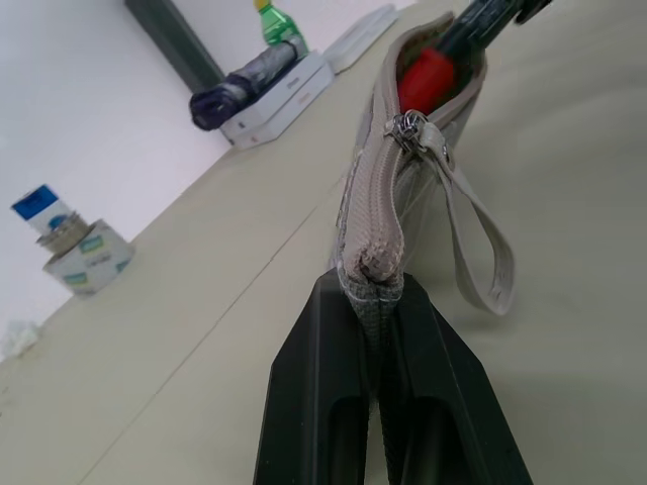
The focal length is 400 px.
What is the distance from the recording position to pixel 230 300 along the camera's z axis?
286 mm

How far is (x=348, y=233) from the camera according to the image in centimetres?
7.5

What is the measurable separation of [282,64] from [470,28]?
507 mm

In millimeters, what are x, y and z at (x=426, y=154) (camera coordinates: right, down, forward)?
(25, -22, 96)

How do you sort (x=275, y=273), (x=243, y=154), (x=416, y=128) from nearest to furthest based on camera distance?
(x=416, y=128) < (x=275, y=273) < (x=243, y=154)

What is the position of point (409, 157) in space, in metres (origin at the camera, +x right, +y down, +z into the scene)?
(0.021, -0.021, 0.096)

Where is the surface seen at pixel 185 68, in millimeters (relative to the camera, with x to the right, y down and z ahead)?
(-301, -386, 868)

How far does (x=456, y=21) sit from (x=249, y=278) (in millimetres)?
209

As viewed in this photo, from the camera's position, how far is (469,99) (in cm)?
14.4

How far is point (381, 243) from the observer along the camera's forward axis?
0.227 ft

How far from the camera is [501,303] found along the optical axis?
0.453ft

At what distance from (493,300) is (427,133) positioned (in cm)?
7.4

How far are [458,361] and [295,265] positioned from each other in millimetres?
211

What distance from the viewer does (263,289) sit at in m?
0.271

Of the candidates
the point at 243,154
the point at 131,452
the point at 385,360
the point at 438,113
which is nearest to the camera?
the point at 385,360

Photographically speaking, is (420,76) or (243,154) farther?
(243,154)

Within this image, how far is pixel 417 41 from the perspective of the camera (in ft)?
0.494

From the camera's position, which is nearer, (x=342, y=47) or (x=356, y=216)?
(x=356, y=216)

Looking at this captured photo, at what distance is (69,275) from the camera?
1.553 feet

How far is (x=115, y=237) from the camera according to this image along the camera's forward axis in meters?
0.497

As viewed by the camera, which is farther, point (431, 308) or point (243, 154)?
point (243, 154)
